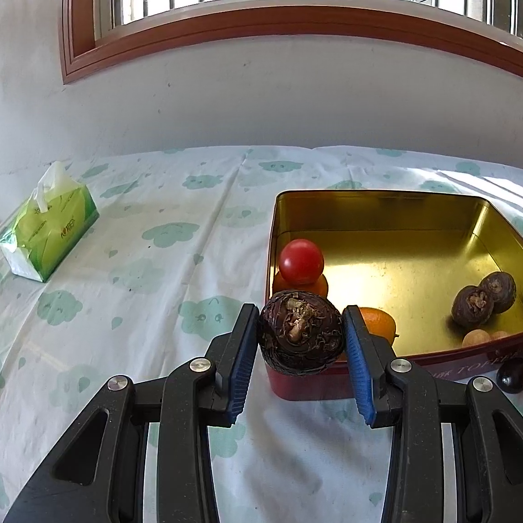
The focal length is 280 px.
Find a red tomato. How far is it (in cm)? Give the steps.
Pixel: (301, 257)
Opposite edges: (278, 262), (324, 262)
Size in the image = 324 − 278 = 46 px
Real size ≈ 3.0 cm
Depth = focal length × real size / size in the image = 280 × 3.0 / 46 = 18.3 cm
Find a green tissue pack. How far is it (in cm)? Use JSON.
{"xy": [60, 224], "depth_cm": 24.4}
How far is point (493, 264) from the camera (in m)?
0.25
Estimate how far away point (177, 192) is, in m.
0.37
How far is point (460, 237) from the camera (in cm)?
28.7
